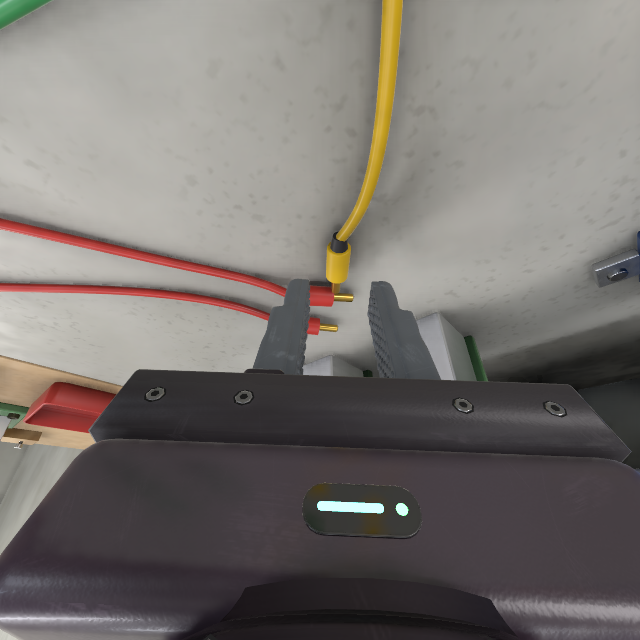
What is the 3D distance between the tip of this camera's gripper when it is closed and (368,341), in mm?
131

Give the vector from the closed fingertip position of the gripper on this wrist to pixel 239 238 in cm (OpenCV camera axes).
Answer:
(-5.7, -3.5, 1.7)

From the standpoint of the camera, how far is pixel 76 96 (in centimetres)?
12.0

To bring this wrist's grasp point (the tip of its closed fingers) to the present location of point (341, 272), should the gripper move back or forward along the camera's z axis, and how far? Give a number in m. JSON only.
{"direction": "forward", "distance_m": 0.022}

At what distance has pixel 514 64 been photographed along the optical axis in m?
0.11

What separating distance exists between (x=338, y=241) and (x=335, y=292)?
1.80 inches

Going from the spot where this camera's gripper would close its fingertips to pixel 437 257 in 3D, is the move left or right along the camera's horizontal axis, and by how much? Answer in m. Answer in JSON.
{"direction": "right", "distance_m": 0.064}

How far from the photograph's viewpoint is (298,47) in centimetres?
10.8

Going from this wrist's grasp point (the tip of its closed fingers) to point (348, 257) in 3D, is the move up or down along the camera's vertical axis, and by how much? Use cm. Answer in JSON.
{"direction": "up", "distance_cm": 2.4}

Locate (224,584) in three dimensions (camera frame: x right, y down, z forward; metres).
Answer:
(-0.013, 0.036, 0.042)

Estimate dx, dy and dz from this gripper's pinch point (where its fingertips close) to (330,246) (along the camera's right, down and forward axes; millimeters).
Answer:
(-4, -30, 13)

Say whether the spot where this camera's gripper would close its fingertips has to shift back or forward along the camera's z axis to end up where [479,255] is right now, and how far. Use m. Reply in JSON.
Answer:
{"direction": "forward", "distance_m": 0.030}

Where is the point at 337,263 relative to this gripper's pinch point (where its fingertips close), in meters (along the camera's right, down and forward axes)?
(0.000, -0.021, 0.015)

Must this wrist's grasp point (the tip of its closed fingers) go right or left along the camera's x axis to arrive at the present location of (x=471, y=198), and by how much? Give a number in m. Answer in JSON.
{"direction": "right", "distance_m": 0.068}

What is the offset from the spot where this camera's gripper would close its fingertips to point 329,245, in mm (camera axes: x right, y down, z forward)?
(-5, -31, 15)

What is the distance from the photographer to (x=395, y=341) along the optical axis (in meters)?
0.11

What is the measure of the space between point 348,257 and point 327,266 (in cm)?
1.5

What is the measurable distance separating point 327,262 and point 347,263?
0.01 meters

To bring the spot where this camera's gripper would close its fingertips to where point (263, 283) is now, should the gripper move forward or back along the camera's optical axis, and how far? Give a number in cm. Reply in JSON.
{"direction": "forward", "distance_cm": 4.1}

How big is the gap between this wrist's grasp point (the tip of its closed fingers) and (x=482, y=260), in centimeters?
10.3
